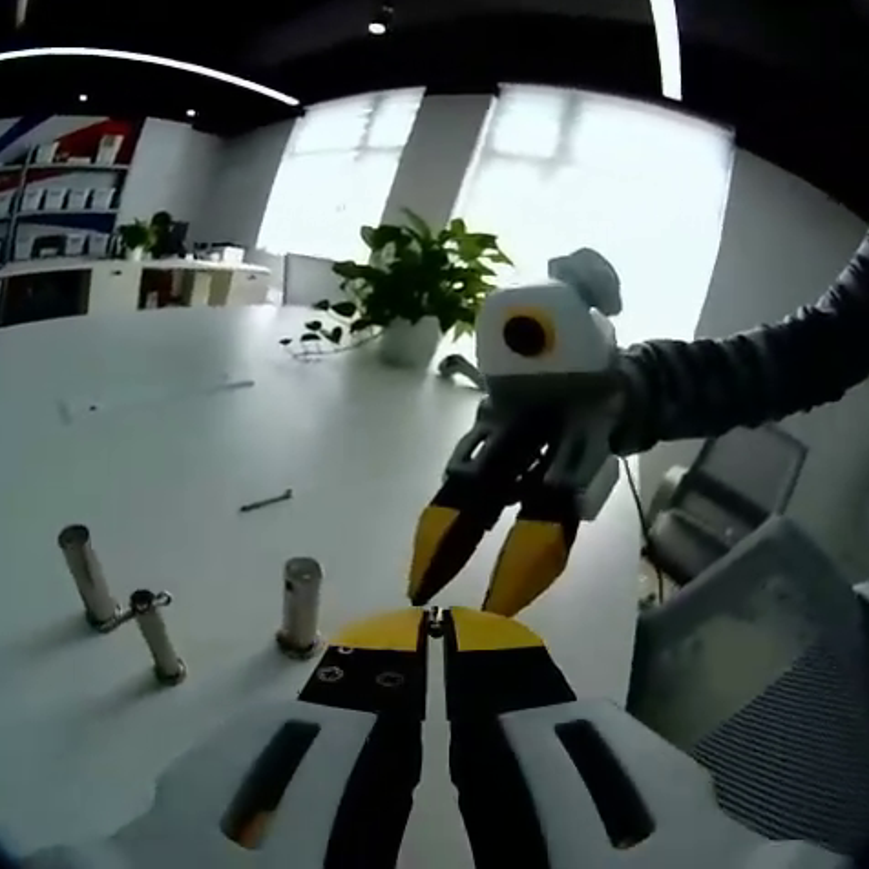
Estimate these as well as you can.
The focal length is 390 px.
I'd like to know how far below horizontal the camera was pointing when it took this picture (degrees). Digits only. 22
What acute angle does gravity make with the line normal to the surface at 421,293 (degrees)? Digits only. 63
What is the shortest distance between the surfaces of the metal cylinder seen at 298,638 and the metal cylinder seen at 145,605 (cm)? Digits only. 5.7
